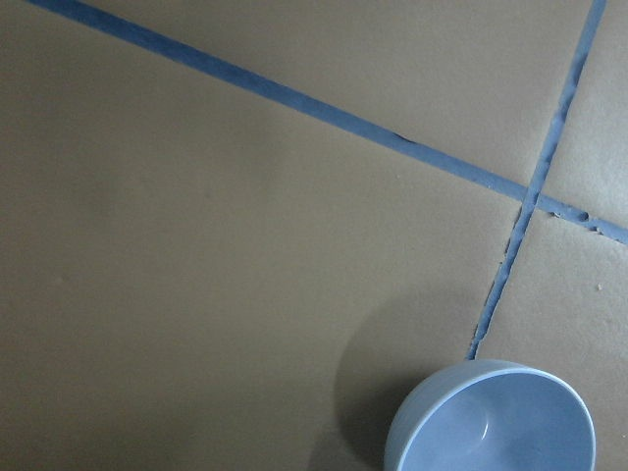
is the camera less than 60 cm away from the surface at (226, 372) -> yes
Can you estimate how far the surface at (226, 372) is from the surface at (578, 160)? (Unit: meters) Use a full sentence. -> Going straight from the surface at (578, 160) to the surface at (226, 372) covers 0.268 m.
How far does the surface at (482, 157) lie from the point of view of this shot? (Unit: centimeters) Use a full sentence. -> In camera coordinates, the surface at (482, 157) has a depth of 29.0 cm.
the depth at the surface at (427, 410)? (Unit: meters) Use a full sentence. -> The depth of the surface at (427, 410) is 0.246 m.
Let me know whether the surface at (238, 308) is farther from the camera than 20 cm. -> yes
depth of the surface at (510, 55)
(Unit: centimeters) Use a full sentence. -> Along the camera's viewing axis, the surface at (510, 55) is 28.4 cm out.
